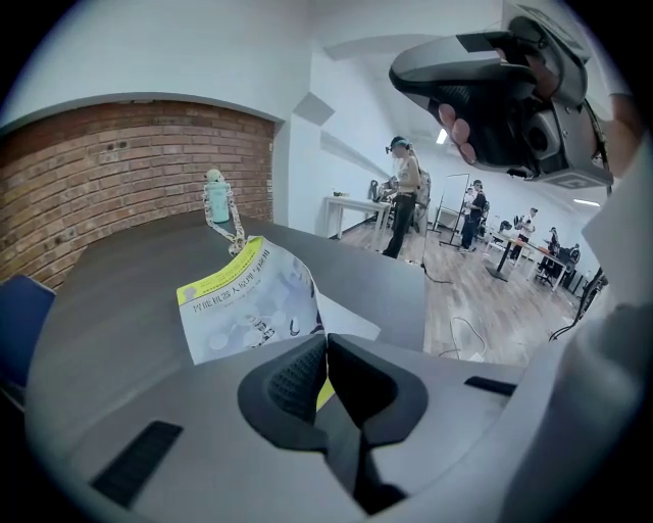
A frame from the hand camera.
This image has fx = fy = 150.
[request] At what distance from the camera does the point at (219, 169) appear in cm? Round it.
[reply] 93 cm.
[request] Find the distance between the white page seen at (347, 325) and the camera. Measure in cm. Round it.
[reply] 21 cm.
[request] Is there a small teal bottle in view?
[reply] Yes.
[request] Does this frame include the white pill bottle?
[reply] No.
[request] Point to the book, then give the depth in cm.
[reply] (242, 301), 23 cm
